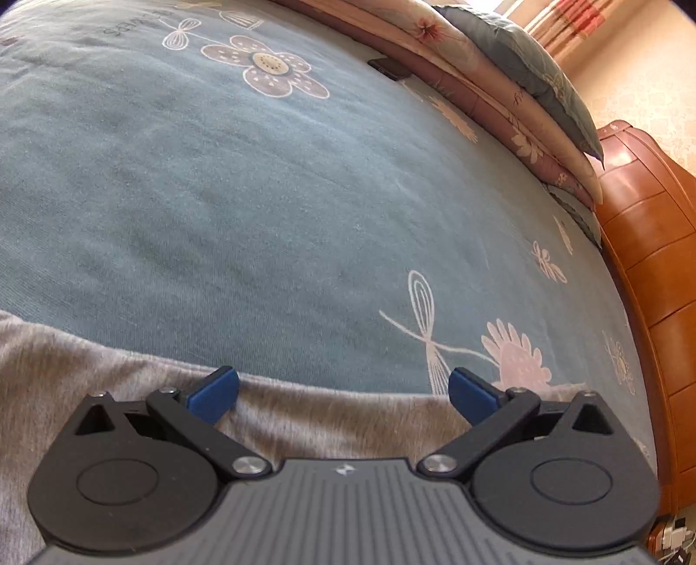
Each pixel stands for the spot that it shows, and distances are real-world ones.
direct distance the spot at [253, 290]–the spot at [599, 347] - 64.0 centimetres.
farther of the spot at [599, 347] and the spot at [209, 154] - The spot at [599, 347].
the spot at [513, 263] depth estimate - 40.1 centimetres.
